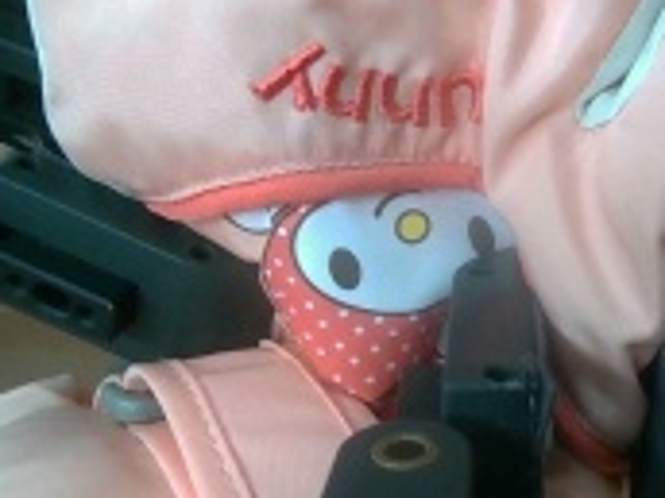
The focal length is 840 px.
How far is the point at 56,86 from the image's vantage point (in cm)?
10.7

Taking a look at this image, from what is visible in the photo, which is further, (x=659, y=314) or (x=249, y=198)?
(x=249, y=198)

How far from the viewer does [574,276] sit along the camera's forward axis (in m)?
0.085

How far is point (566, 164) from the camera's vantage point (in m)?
0.085

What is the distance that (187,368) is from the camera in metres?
0.099

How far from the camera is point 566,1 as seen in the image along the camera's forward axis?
0.082 m

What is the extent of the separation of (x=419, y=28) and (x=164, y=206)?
0.039 metres

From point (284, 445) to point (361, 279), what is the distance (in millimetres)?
21

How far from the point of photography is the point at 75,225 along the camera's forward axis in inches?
4.63

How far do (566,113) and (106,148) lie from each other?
2.14 inches

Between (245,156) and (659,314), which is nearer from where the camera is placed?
(659,314)

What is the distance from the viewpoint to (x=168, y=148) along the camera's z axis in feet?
0.340

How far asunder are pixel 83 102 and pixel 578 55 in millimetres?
58

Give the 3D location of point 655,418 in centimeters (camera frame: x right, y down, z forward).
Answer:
(3.2, 1.7, 8.0)

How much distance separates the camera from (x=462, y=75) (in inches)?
3.69

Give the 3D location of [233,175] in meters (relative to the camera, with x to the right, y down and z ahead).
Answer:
(-0.011, -0.009, 0.103)

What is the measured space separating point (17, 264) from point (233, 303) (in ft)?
0.118

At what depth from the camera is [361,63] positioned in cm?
9.4

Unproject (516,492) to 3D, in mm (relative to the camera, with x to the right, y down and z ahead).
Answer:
(17, 22, 74)

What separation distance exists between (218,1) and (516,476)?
0.192 feet
